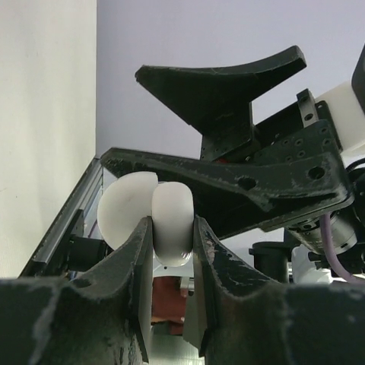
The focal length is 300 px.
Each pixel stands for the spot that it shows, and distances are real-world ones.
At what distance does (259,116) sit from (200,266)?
704 millimetres

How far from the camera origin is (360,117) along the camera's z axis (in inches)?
6.79

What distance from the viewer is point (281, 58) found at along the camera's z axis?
0.211 metres

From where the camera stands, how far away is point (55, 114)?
0.422 m

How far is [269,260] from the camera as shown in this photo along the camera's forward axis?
0.506 m

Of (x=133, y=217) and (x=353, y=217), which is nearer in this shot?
(x=133, y=217)

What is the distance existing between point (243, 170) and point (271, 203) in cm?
2.2

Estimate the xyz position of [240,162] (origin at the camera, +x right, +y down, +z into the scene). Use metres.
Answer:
(0.044, -0.015, 0.224)

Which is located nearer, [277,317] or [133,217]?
[277,317]

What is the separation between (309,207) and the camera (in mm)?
145

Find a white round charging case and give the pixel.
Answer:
(158, 201)

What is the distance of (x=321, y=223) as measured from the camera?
21.5 centimetres

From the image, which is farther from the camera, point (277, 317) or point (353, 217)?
point (353, 217)

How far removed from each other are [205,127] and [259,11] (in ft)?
1.657

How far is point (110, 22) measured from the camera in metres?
0.632

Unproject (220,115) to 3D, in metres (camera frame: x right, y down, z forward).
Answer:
(0.031, -0.054, 0.240)

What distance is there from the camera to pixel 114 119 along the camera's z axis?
0.743m

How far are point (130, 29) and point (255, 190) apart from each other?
61.3 centimetres
